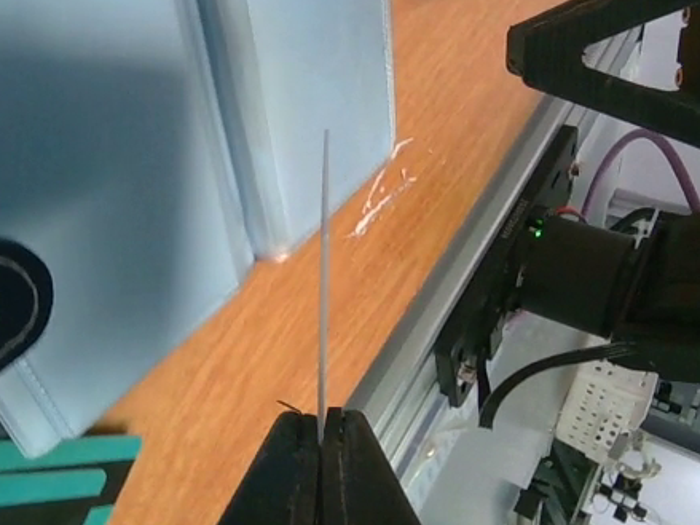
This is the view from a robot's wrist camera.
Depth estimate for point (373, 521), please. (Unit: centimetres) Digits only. 6.3
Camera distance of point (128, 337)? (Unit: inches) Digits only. 5.2
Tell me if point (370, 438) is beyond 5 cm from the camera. Yes
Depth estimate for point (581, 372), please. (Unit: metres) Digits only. 0.787
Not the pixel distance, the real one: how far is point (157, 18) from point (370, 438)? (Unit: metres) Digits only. 0.083
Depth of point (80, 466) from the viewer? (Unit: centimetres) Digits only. 13.9
